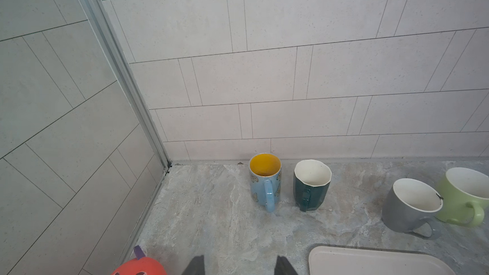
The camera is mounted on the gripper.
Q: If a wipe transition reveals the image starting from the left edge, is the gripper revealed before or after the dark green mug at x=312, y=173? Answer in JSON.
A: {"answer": "before"}
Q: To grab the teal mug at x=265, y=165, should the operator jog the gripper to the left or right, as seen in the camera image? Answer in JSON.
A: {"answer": "right"}
